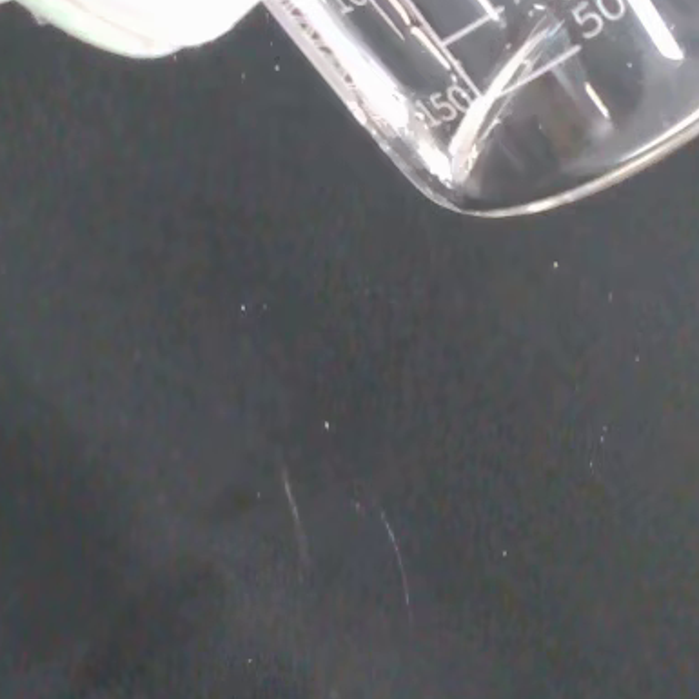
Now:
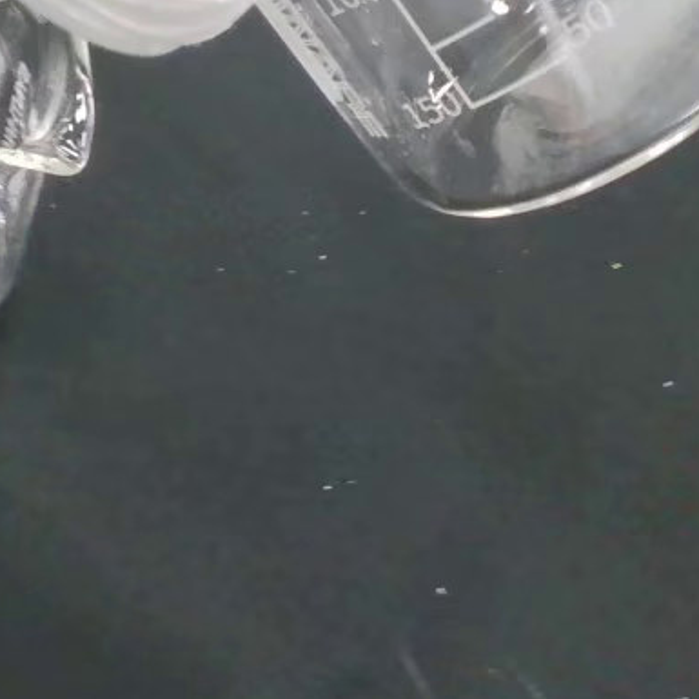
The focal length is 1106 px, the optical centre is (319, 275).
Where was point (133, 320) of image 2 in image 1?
[78, 96]
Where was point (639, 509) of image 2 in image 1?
[506, 379]
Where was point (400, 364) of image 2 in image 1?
[328, 200]
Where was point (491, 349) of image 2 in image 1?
[411, 203]
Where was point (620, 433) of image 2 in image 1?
[505, 306]
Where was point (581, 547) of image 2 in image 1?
[452, 406]
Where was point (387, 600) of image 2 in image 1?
[278, 426]
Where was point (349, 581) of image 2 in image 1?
[247, 404]
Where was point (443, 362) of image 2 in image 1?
[368, 207]
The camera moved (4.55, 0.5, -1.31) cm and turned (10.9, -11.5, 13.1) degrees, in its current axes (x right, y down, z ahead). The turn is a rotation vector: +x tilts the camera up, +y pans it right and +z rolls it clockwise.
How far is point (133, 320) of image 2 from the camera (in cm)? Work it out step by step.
In image 1: (78, 96)
Lens distortion: small
Corrected for the turn = (78, 96) rotated by (-10.9, 11.5, -13.1) degrees = (294, 341)
Disparity in x = 294 − 133 = 161 px
Pixels from centre = 294 − 319 = -25 px
Depth = (focal length × move right − pixels from centre × move ahead) ÷ disparity = (1106 × 4.55 − (-25) × (-1.31)) ÷ 161 = (5032.3 − 32.75) ÷ 161 = 4999.55 ÷ 161 = 31.1 cm
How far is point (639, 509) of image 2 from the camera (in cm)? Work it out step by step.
In image 1: (506, 379)
Lens distortion: small
Corrected for the turn = (506, 379) rotated by (-10.9, 11.5, -13.1) degrees = (802, 532)
Disparity in x = 802 − 639 = 163 px
Pixels from centre = 802 − 319 = 483 px
Depth = (focal length × move right − pixels from centre × move ahead) ÷ disparity = (1106 × 4.55 − 483 × (-1.31)) ÷ 163 = (5032.3 − (-632.73)) ÷ 163 = 5665.03 ÷ 163 = 34.8 cm
